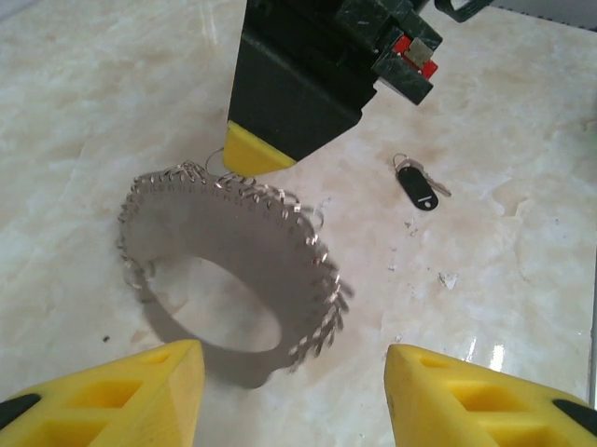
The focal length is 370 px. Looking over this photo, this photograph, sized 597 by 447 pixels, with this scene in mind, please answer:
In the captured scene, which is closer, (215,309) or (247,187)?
(247,187)

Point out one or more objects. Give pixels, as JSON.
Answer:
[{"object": "large silvery chain-edged metal keyring", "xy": [234, 224]}]

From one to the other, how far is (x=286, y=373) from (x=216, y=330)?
2.21 inches

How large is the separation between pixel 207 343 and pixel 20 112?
12.58 inches

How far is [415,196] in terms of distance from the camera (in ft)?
1.04

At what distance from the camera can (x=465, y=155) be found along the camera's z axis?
0.35m

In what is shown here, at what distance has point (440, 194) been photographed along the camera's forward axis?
32.4cm

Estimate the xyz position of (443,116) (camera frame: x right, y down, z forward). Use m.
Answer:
(0.159, -0.115, 0.383)

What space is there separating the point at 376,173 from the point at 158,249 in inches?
7.94

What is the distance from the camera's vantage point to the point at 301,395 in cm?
23.1

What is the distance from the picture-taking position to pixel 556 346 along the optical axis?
0.25 meters

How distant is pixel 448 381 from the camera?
71 mm

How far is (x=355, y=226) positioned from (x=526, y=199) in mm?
159

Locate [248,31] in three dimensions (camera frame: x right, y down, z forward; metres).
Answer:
(-0.016, -0.074, 0.137)

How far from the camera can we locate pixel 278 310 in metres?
0.19

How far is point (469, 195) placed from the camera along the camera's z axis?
324 millimetres

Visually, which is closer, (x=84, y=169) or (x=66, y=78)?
(x=84, y=169)

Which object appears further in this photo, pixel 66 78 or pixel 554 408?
pixel 66 78
